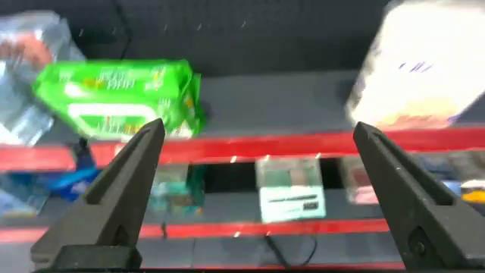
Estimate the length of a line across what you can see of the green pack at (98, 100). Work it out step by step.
Actual size ≈ 19.6 cm
Opposite edges: (43, 102), (199, 99)
Size in the image = √((199 - 43)² + (102 - 99)²) = 156 px
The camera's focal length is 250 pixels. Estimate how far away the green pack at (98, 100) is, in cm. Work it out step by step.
Distance from the camera = focal length × actual size / size in the image = 250 × 19.6 / 156 = 31.4 cm
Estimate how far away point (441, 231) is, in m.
0.074
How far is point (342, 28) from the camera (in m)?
0.517
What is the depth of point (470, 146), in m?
0.354
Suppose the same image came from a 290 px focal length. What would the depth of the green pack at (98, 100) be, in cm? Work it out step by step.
Distance from the camera = focal length × actual size / size in the image = 290 × 19.6 / 156 = 36.4 cm
